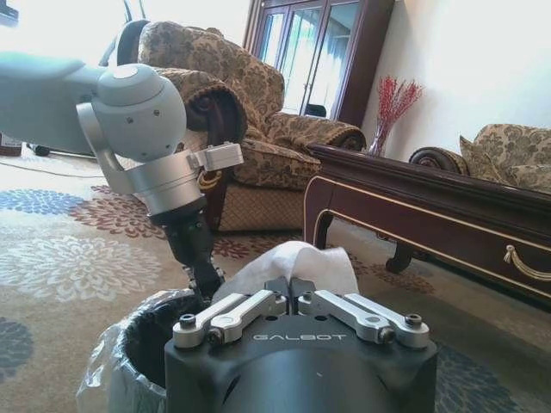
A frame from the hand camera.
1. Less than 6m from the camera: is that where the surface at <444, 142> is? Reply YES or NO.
YES
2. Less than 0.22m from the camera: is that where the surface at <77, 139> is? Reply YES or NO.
NO
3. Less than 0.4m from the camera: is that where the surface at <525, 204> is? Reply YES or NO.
NO
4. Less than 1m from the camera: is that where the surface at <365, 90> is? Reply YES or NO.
NO
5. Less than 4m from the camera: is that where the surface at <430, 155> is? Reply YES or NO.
YES
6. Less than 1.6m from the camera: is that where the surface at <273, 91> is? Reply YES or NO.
NO
